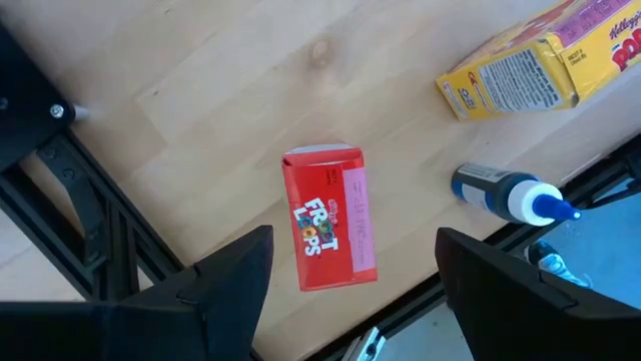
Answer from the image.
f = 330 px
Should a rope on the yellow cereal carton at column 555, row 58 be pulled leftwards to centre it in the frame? yes
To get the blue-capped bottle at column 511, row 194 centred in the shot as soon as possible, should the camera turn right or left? right
